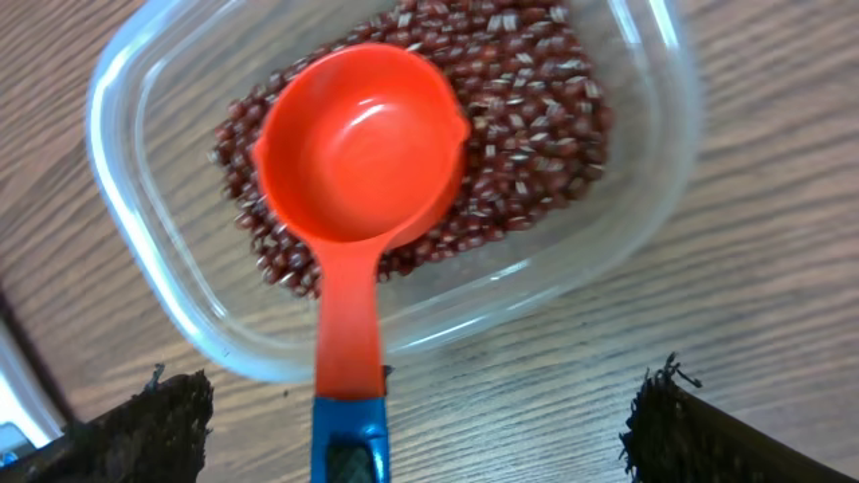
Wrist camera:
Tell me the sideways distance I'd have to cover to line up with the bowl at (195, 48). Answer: Left: 4.1 in.
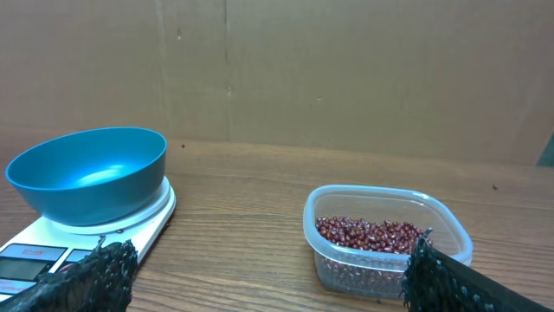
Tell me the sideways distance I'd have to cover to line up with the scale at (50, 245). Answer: Left: 9.9 in.
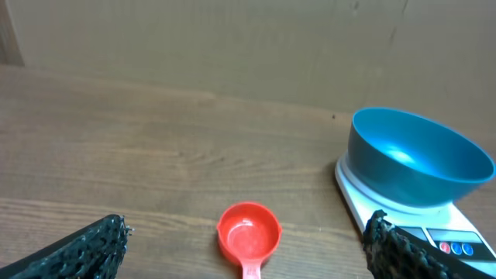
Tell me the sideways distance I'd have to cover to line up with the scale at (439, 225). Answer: Right: 9.4 in.
